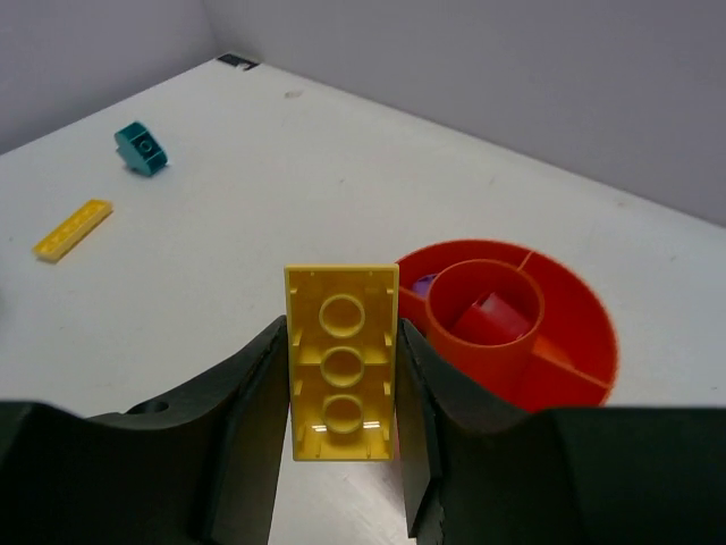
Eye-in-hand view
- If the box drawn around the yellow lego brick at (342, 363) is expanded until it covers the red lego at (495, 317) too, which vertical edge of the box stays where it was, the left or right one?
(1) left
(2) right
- (1)
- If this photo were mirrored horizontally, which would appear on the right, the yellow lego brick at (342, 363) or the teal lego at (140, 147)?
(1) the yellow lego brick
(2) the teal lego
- (2)
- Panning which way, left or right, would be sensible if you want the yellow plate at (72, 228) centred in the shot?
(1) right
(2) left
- (2)
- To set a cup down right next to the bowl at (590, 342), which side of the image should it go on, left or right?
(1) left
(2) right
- (2)
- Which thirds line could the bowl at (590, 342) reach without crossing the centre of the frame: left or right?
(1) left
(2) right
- (2)
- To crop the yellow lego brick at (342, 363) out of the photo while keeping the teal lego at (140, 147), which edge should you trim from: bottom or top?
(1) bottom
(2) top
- (1)
